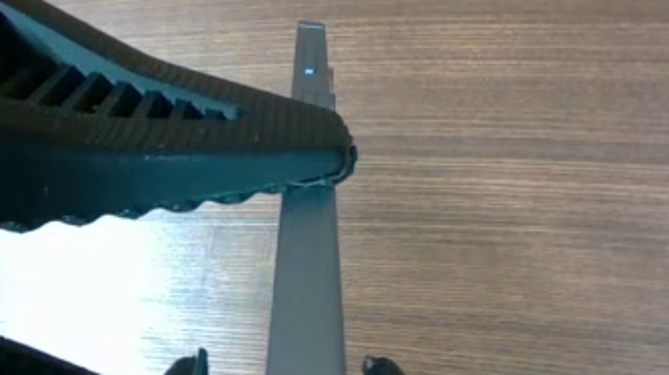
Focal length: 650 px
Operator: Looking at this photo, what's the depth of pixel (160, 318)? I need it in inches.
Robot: 15.6 inches.
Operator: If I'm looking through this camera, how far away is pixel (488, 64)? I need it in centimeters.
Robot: 41.7 centimeters.
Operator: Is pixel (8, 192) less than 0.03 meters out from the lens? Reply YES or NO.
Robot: NO.
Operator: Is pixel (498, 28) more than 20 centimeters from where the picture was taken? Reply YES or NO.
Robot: YES.
